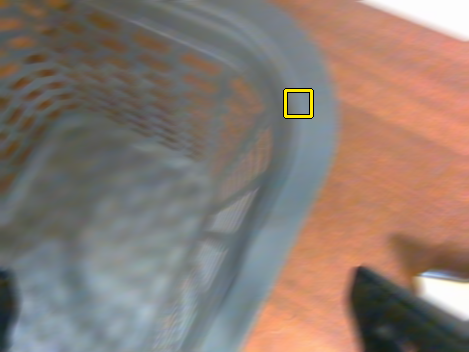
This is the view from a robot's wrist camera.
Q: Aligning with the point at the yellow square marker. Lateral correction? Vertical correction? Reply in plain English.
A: It needs 5.0 cm to the right and 3.3 cm up.
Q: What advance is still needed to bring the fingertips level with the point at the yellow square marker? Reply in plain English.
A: 7.2 cm in the pointing direction.
